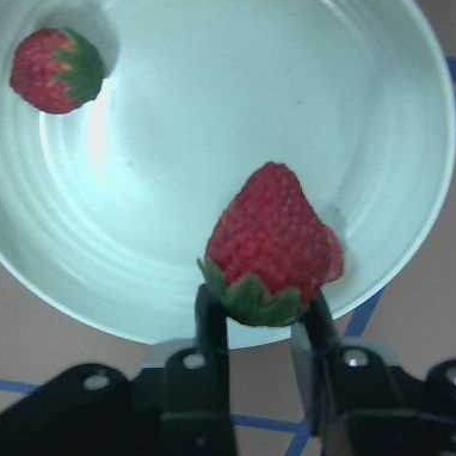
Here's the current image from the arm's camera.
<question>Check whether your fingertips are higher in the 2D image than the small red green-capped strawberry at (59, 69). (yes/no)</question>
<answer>no</answer>
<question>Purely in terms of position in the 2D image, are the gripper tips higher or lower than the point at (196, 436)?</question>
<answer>higher</answer>
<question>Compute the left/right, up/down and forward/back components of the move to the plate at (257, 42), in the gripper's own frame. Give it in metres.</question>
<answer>0.001 metres to the right, then 0.079 metres up, then 0.074 metres forward</answer>
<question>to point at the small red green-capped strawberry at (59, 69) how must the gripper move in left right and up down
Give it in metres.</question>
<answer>0.069 metres to the left, then 0.068 metres up</answer>
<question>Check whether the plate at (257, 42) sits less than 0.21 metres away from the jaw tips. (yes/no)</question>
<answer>yes</answer>
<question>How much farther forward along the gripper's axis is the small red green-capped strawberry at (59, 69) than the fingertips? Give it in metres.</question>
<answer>~0.050 metres</answer>
